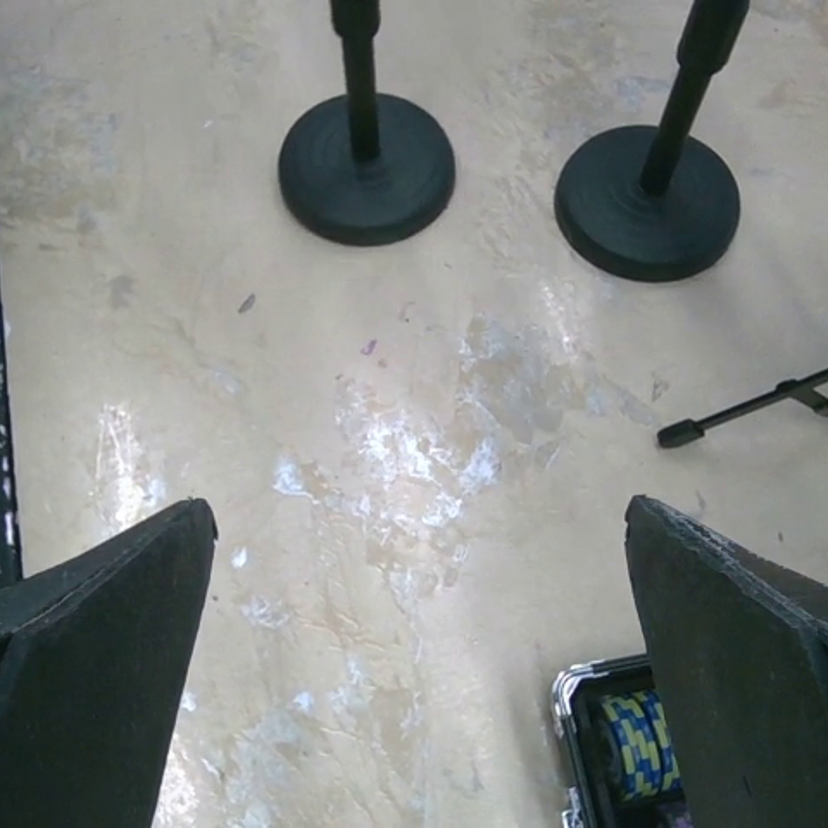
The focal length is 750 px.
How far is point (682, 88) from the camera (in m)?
0.370
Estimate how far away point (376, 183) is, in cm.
44.8
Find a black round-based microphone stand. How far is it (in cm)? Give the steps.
Location: (364, 163)
Opposite edges: (314, 106), (453, 153)
Apparent size = √((453 − 314)² + (153 − 106)²) = 147 px
Real size ≈ 9.4 cm
Distance = focal length × real size ÷ apparent size = 750 × 9.4 ÷ 147 = 48.0 cm
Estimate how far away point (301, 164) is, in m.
0.457
